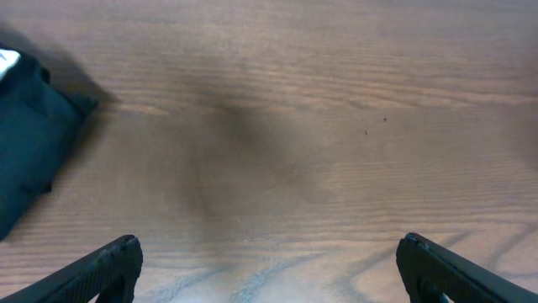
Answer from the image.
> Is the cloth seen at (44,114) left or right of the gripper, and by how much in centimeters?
left 19.0 cm
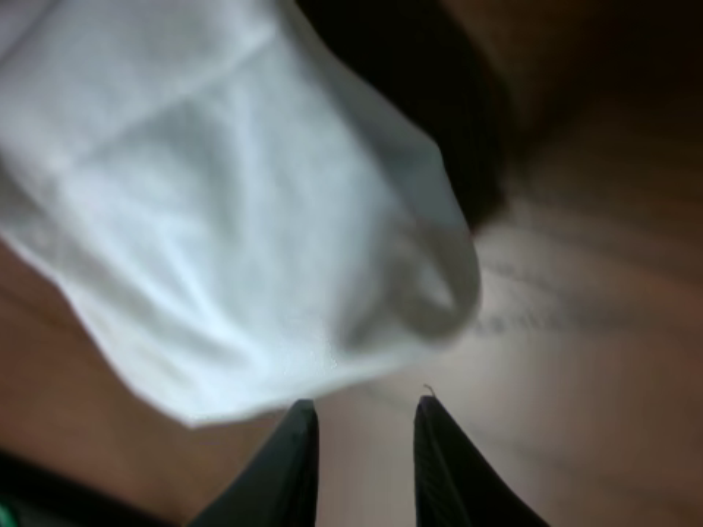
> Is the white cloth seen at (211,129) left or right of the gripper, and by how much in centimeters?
left 4.4 cm
